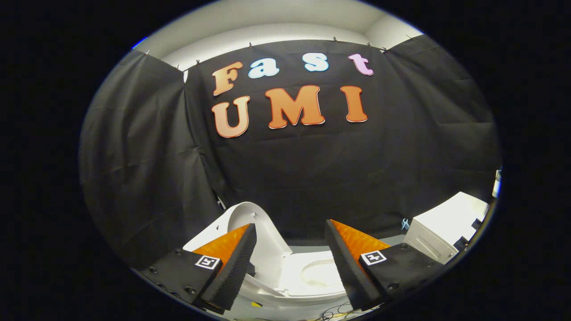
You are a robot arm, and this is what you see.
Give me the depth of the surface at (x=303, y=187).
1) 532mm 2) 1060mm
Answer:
2
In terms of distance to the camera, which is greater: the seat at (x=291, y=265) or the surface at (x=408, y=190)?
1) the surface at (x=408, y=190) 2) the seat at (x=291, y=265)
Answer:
1
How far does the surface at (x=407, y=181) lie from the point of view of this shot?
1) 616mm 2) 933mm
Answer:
2
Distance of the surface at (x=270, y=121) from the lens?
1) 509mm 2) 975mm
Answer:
2
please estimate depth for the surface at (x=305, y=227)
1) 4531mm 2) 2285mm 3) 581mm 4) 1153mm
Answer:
4
